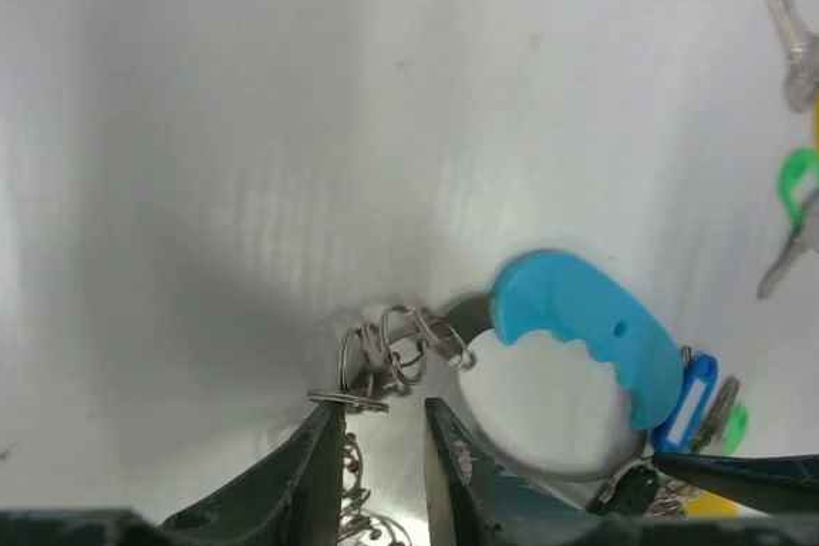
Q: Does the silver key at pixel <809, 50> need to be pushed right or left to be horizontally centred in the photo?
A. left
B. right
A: A
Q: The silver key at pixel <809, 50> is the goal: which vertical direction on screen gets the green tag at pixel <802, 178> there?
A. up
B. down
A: A
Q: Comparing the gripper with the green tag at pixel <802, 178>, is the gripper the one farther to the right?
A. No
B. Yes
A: A
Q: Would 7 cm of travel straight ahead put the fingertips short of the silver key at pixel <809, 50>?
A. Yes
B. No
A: A
